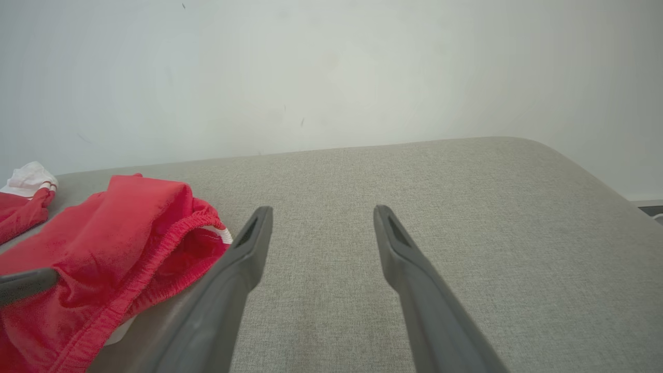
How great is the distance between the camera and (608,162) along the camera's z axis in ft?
1.832

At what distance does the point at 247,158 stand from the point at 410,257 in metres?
0.385

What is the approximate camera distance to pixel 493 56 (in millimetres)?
460

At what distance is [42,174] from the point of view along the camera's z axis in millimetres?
350

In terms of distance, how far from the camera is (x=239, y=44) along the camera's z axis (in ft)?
1.570

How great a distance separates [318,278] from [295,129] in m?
0.414

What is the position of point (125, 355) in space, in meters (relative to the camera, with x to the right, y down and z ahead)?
(-0.147, 0.123, 0.177)

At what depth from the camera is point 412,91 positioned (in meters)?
0.506

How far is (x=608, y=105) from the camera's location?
1.593 ft

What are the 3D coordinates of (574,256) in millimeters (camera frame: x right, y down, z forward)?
(211, 60, 209)

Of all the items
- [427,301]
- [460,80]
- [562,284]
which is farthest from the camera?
[460,80]

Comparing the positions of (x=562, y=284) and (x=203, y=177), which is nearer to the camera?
(x=562, y=284)

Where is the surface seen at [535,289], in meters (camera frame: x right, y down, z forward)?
(0.158, 0.079, 0.189)

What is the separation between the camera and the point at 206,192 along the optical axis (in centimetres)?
33.1

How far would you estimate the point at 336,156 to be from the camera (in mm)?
391

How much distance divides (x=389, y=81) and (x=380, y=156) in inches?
7.97

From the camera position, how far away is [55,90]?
548 mm

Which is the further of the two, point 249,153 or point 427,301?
point 249,153

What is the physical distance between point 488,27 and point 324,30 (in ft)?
0.954

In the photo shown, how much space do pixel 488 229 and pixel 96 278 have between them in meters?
0.304

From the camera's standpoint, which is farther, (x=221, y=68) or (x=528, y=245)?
(x=221, y=68)

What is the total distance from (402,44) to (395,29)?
0.027 meters

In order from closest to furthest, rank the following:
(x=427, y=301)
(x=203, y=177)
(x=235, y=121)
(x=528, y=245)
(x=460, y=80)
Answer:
(x=427, y=301)
(x=528, y=245)
(x=203, y=177)
(x=460, y=80)
(x=235, y=121)
